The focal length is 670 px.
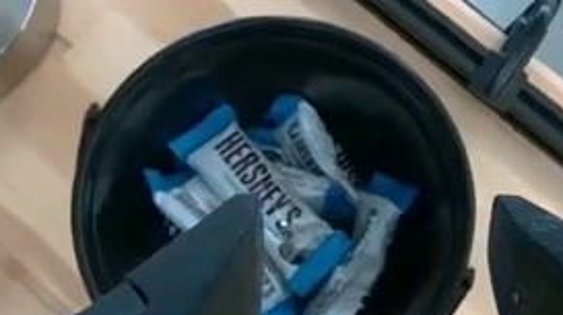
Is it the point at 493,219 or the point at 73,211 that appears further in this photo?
the point at 73,211

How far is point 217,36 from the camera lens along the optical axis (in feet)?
0.880

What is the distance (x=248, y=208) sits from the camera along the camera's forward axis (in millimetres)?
101

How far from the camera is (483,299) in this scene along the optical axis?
0.361 meters

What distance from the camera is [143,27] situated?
384 mm

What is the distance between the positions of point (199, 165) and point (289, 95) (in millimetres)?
56

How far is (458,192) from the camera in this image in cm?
26.2

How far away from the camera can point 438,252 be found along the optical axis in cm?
27.6

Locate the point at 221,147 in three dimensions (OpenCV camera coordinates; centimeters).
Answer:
(-2.8, -0.5, 32.3)

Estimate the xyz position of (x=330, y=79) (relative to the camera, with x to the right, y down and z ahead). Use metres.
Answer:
(0.023, -0.037, 0.310)

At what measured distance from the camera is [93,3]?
0.386 meters

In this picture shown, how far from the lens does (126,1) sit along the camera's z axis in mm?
387

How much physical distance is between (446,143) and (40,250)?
0.216 meters

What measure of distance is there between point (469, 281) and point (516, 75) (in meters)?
0.155

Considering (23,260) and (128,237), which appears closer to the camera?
(128,237)

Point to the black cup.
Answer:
(275,217)

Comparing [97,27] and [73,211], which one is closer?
[73,211]

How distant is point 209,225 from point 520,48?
313 millimetres
